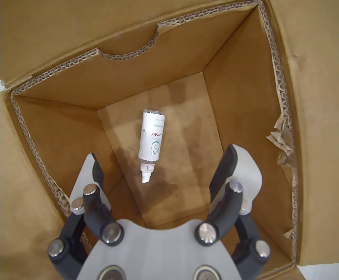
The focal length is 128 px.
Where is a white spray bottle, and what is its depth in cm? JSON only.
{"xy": [151, 136], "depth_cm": 21.8}
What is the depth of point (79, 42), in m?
0.084
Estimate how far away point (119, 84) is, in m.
0.163
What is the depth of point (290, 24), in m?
0.082
